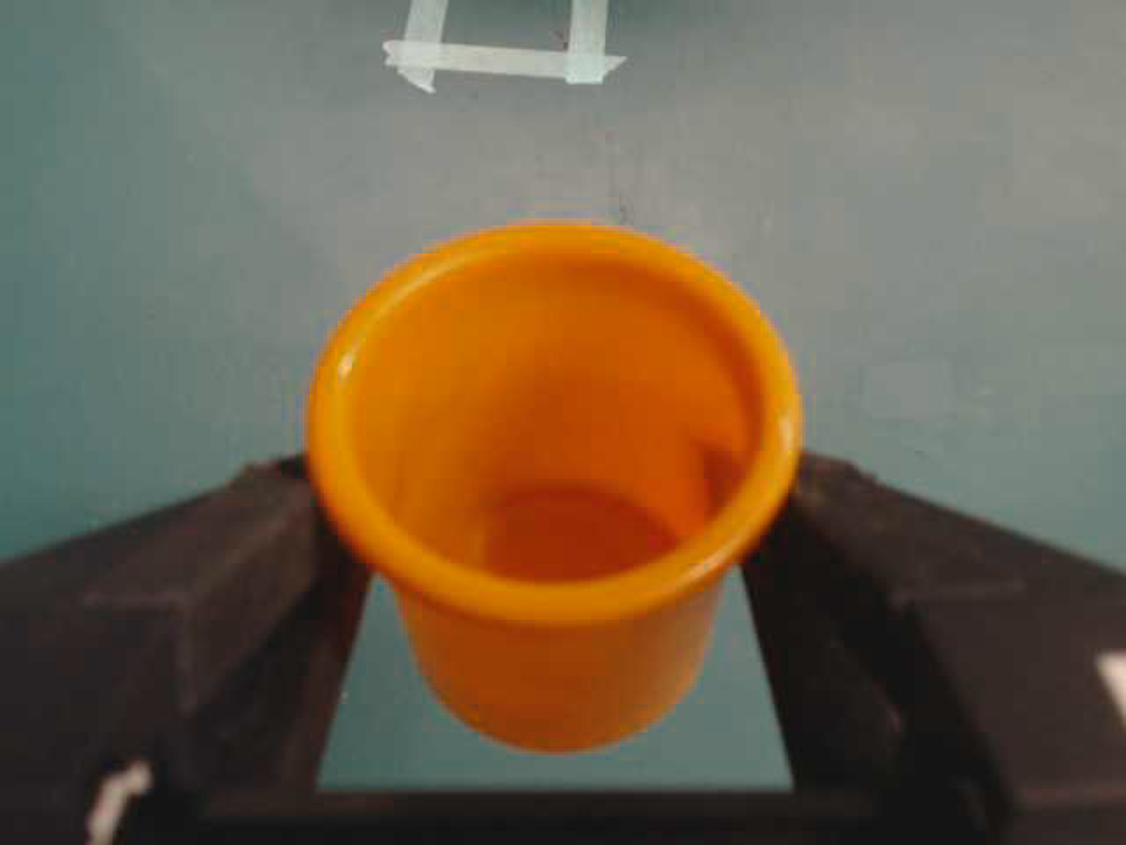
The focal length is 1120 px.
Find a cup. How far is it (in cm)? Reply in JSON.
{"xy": [555, 477], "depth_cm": 16.5}
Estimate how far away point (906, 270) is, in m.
0.324
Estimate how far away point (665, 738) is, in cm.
25.8
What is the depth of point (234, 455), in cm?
28.9
